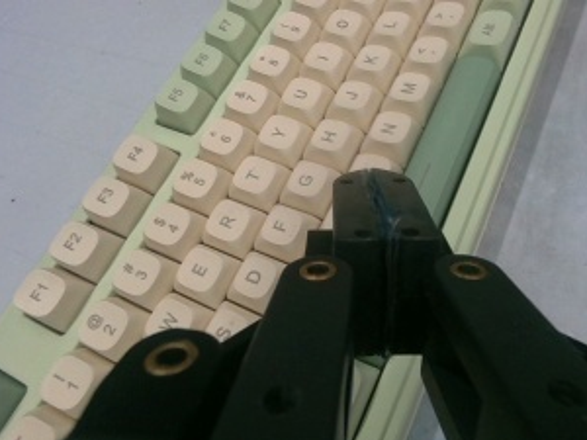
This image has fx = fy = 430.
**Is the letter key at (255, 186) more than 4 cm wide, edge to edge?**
no

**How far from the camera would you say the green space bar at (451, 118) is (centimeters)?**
14.7 cm

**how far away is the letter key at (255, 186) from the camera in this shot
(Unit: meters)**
0.148 m

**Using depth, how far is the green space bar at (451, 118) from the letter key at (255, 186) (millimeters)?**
72 mm

